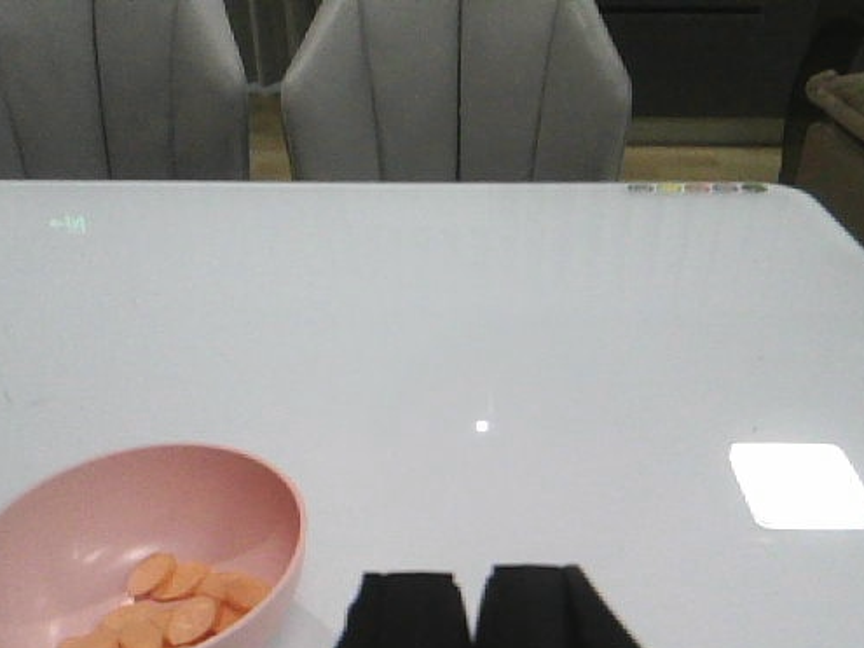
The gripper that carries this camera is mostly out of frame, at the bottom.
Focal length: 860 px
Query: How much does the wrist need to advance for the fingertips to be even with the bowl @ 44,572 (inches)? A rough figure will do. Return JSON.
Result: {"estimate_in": 9}
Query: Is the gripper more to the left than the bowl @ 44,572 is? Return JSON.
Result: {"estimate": false}
